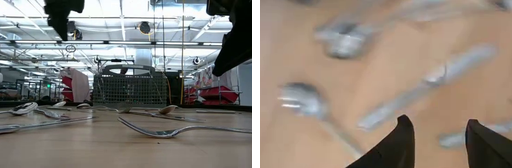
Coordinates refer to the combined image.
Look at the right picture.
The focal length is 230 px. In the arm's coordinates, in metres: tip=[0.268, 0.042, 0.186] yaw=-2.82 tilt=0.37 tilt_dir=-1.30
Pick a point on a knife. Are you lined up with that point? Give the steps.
Knife: at (431, 84)
Going straight down, the gripper lands at: (424, 109)
Offset right in the image ≈ 0.010 m
Offset up in the image ≈ 0.034 m
Image right, in the arm's axes = (cos(yaw), sin(yaw)) = (cos(-2.82), sin(-2.82)) = (-0.949, -0.316)
Image up, in the arm's axes = (-sin(yaw), cos(yaw)) = (0.316, -0.949)
Move = offset right · image right + offset up · image up = 0.010 · (-0.949, -0.316) + 0.034 · (0.316, -0.949) = (0.001, -0.035) m
Goal = tip + move = (0.268, 0.042) + (0.001, -0.035) = (0.269, 0.007) m
Length of the move = √(0.001² + (-0.035)²) = 0.035 m
Lined up (within 0.02 m)? 0.035 ≥ 0.02, so no
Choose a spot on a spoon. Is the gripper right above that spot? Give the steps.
Spoon: at (305, 101)
Going straight down, the gripper lands at: (424, 109)
Offset right in the image ≈ -0.162 m
Offset up in the image ≈ 0.011 m
Image right, in the arm's axes = (cos(yaw), sin(yaw)) = (cos(-2.82), sin(-2.82)) = (-0.949, -0.316)
Image up, in the arm's axes = (-sin(yaw), cos(yaw)) = (0.316, -0.949)
Move = offset right · image right + offset up · image up = -0.162 · (-0.949, -0.316) + 0.011 · (0.316, -0.949) = (0.157, 0.041) m
Goal = tip + move = (0.268, 0.042) + (0.157, 0.041) = (0.425, 0.083) m
Length of the move = √(0.157² + 0.041²) = 0.162 m
Lined up (within 0.02 m)? 0.162 ≥ 0.02, so no
